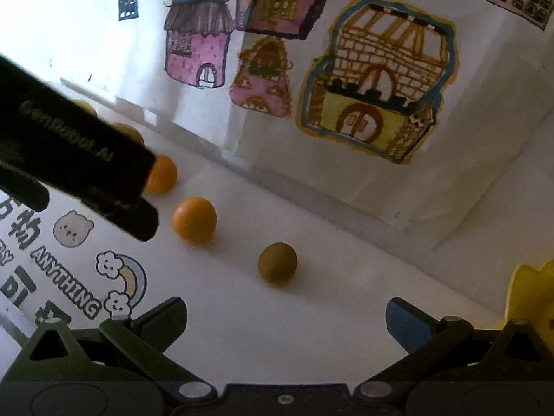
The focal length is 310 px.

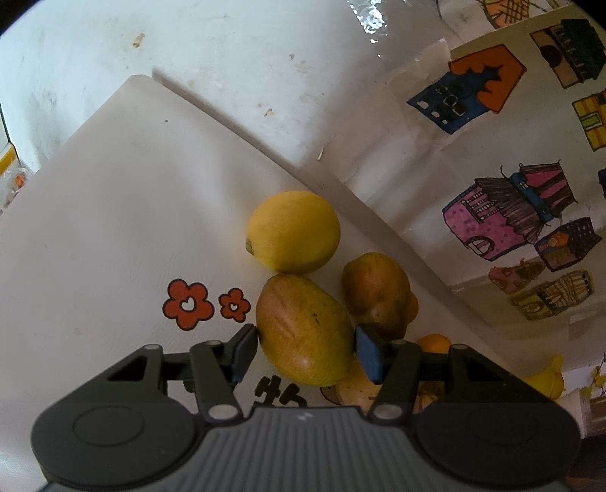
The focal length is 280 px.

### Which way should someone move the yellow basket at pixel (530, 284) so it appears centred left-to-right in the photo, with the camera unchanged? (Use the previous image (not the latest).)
Left

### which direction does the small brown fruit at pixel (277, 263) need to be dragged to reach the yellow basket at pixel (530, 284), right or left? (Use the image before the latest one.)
Right

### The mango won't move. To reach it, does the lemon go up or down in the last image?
Down

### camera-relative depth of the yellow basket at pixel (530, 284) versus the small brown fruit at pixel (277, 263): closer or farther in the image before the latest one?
Closer

